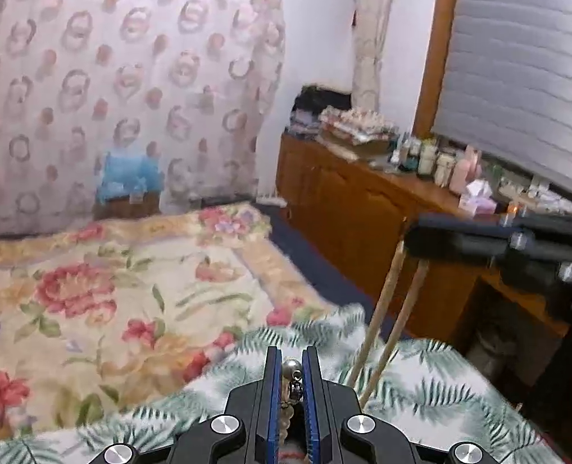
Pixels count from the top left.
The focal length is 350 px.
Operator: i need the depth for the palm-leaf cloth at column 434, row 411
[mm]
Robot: approximately 360 mm
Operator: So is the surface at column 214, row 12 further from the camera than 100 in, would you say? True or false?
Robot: false
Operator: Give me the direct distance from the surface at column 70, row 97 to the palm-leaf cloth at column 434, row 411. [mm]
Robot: approximately 1985 mm
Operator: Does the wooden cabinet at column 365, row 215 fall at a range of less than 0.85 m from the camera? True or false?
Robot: false
